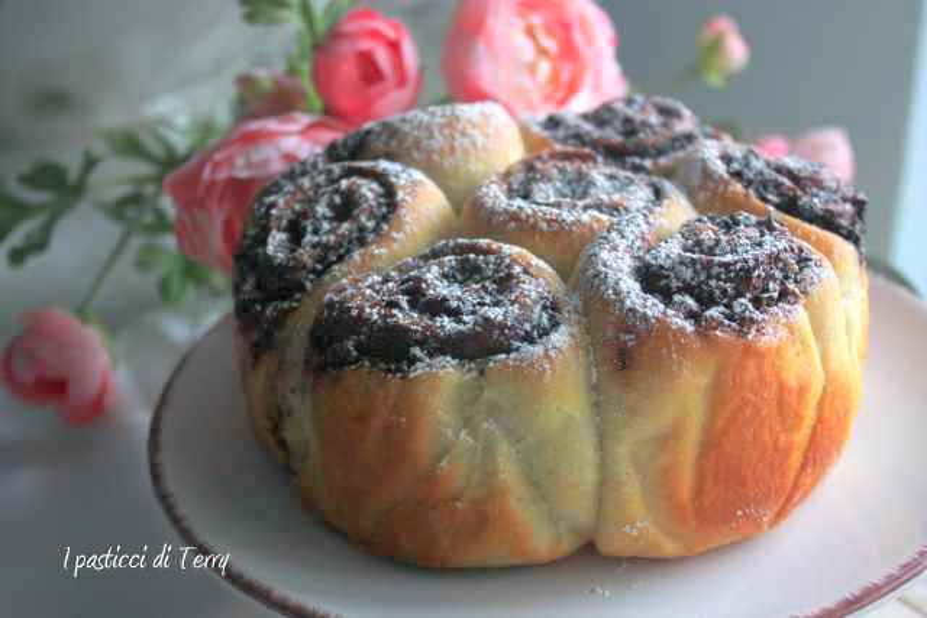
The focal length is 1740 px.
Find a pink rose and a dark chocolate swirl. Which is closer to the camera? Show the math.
Pink rose: at (239, 180), depth ~ 62.7 cm
Dark chocolate swirl: at (435, 310), depth ~ 49.5 cm
Comparison: 49.5 < 62.7
Closer to the camera: dark chocolate swirl
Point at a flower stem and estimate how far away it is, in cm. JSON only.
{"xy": [105, 271], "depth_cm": 70.6}
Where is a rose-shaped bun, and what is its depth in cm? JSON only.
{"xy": [713, 381], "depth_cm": 48.5}
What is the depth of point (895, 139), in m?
0.85
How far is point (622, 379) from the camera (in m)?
0.49
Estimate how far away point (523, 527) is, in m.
0.50
